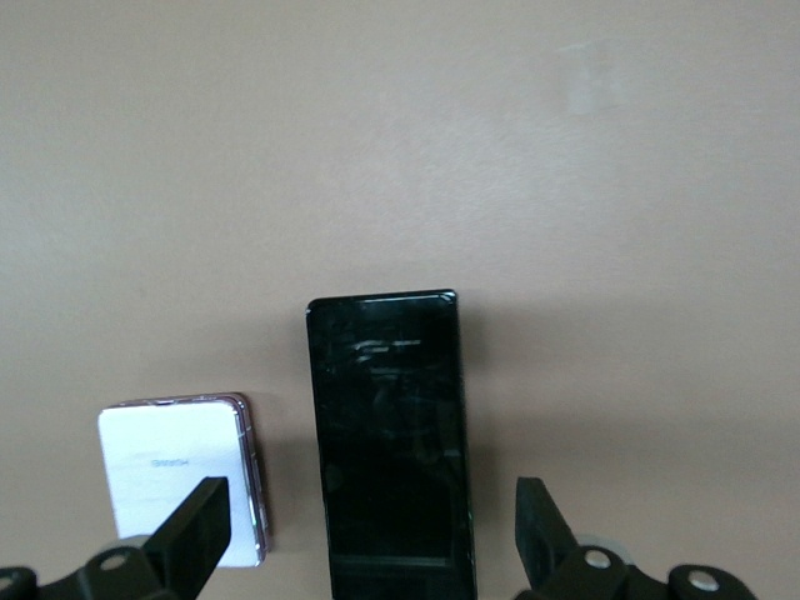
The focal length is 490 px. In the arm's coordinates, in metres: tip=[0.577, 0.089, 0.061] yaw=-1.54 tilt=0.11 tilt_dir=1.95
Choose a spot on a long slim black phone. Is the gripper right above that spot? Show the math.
Long slim black phone: pixel (389, 438)
Spot straight below the gripper: (394, 425)
Offset right in the picture ~ -0.003 m
Offset up in the picture ~ -0.006 m
Picture right, in the arm's axes = (cos(yaw), sin(yaw)) = (cos(-1.54), sin(-1.54)) = (0.031, -1.000)
Picture up, in the arm's axes = (-sin(yaw), cos(yaw)) = (1.000, 0.031)
Move = offset right * picture right + offset up * picture up = -0.003 * (0.031, -1.000) + (-0.006) * (1.000, 0.031) = (-0.006, 0.003) m
Target = tip + move = (0.577, 0.089) + (-0.006, 0.003) = (0.571, 0.092) m
Distance to move = sqrt((-0.006)**2 + 0.003**2) = 0.007 m
Lined up (within 0.02 m)? 0.007 < 0.02, so yes
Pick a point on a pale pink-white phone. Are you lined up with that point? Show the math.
Pale pink-white phone: pixel (176, 469)
Spot straight below the gripper: (394, 425)
Offset right in the picture ~ -0.109 m
Offset up in the picture ~ -0.025 m
Picture right, in the arm's axes = (cos(yaw), sin(yaw)) = (cos(-1.54), sin(-1.54)) = (0.031, -1.000)
Picture up, in the arm's axes = (-sin(yaw), cos(yaw)) = (1.000, 0.031)
Move = offset right * picture right + offset up * picture up = -0.109 * (0.031, -1.000) + (-0.025) * (1.000, 0.031) = (-0.028, 0.108) m
Target = tip + move = (0.577, 0.089) + (-0.028, 0.108) = (0.549, 0.197) m
Distance to move = sqrt((-0.028)**2 + 0.108**2) = 0.112 m
Lined up (within 0.02 m)? 0.112 >= 0.02, so no
